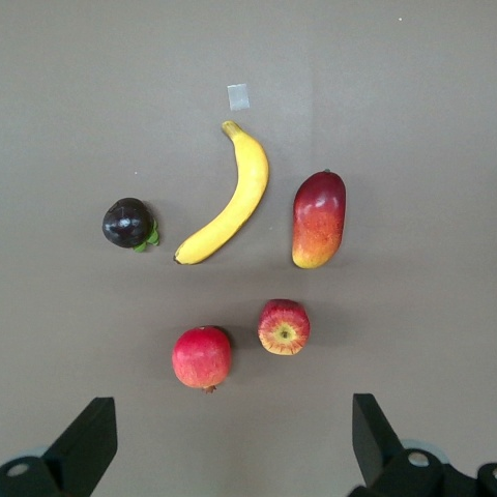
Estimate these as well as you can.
Question: in gripper-cam coordinates, is the banana an up move or a down move? Format: JSON
Answer: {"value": "up"}

Question: How far are the fingers' ends from the small pale tag? [mm] Format: JSON
Answer: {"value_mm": 419}

Question: how much further forward from the gripper tips to the banana
[mm] Format: JSON
Answer: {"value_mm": 333}

